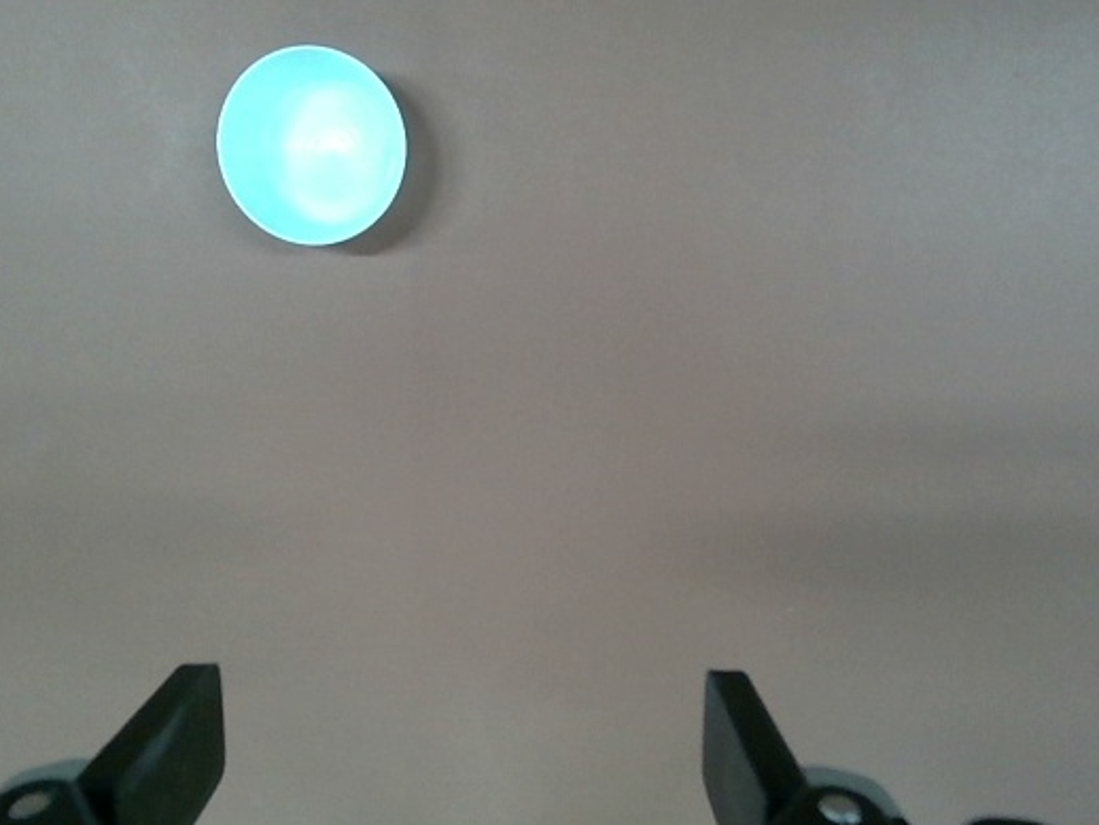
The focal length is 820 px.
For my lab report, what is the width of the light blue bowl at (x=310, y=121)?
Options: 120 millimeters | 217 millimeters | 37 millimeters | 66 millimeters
120 millimeters
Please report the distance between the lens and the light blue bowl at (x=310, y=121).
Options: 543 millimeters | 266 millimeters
543 millimeters
